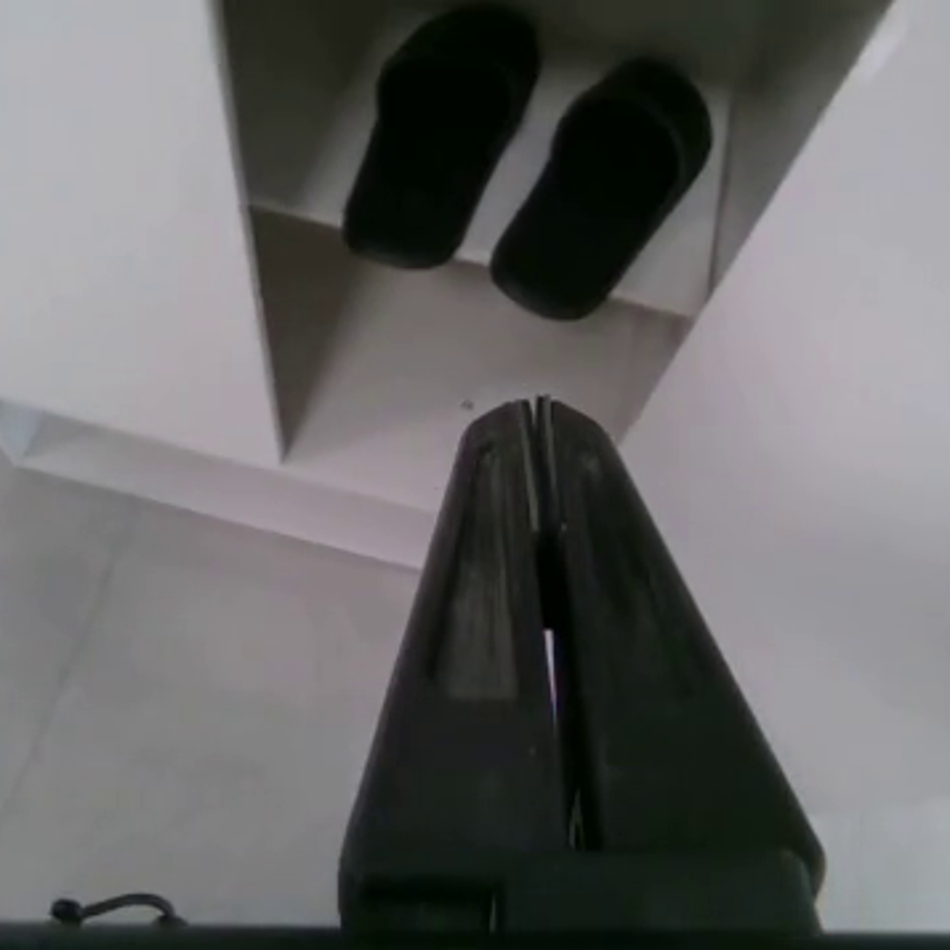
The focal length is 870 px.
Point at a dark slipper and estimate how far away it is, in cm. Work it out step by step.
Location: (456, 83)
Opposite edges: (378, 110), (497, 156)
Apparent size = √((497 - 378)² + (156 - 110)²) = 128 px
True size ≈ 9.0 cm
Depth = focal length · true size / apparent size = 870 · 9.0 / 128 = 61.2 cm
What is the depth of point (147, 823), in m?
0.81
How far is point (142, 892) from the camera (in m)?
0.78
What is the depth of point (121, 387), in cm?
71.9
